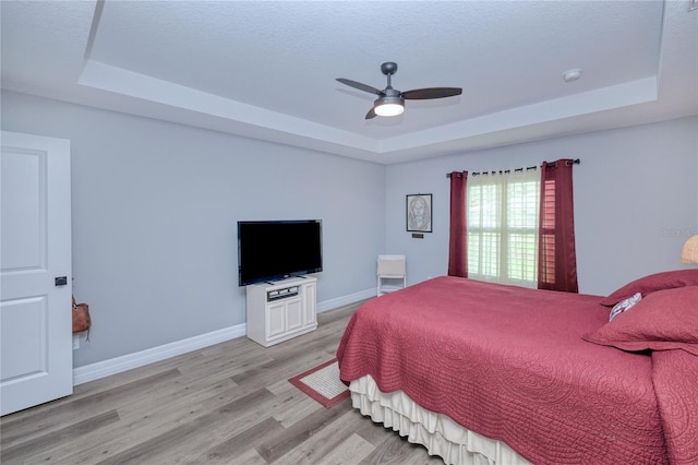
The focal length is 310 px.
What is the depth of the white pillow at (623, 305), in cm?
188.1
